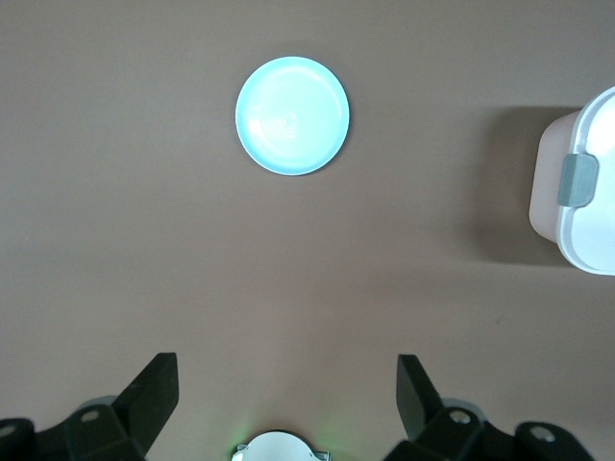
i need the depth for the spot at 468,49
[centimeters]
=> Roughly 58.1 cm
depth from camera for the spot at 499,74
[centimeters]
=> Roughly 58.4 cm
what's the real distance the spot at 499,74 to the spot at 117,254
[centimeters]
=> Roughly 72.6 cm
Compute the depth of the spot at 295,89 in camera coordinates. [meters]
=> Roughly 0.603 m
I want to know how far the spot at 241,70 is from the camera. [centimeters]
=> Roughly 61.2 cm
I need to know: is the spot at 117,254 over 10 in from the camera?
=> Yes
